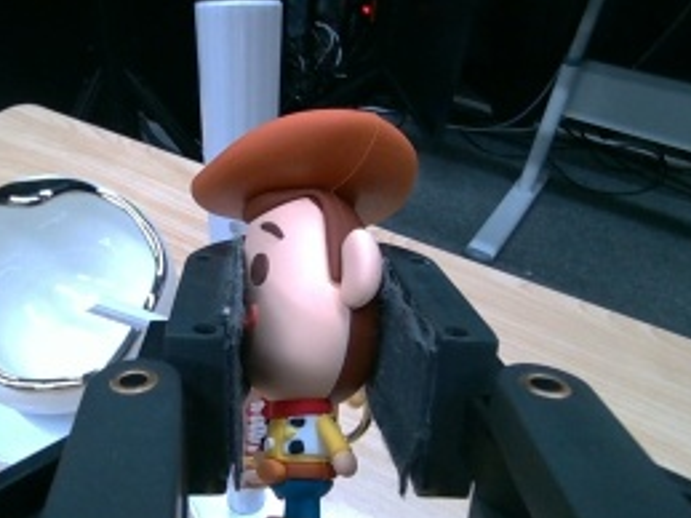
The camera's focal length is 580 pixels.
[request] Is it the case that the post near (236,70) lies farther from the camera than the small cowboy figurine near (308,303)?
[reply] Yes
[request] I'd like the distance from the camera to point (137,89). Answer in inches. Reply in plain English.
[reply] The camera is 58.8 in from point (137,89).
[request] Please estimate how far point (585,172) lies from the post near (236,70). Answer in inches. Reply in plain English.
[reply] Close to 73.7 in.
[request] What's the distance to point (217,273) from the camera position (inches)? Reply in plain English.
[reply] Somewhere near 3.7 in.
[request] Quick one: depth of point (308,212) (inches)? Reply in plain English.
[reply] Around 4.0 in.
